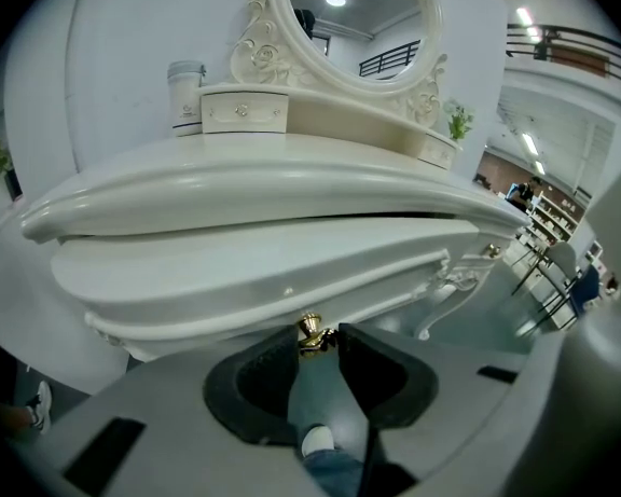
point (231,266) / point (418,228) distance (meters) = 0.127
line length point (237,261) to point (262,307) (meters) = 0.030
lens-to-point (418,228) distance (meters) = 0.107
point (370,281) to point (311,265) straight line (meters) = 0.049
proximity winner point (370,281) vs point (237,261) = point (237,261)
depth of point (311,265) (meters) = 0.085
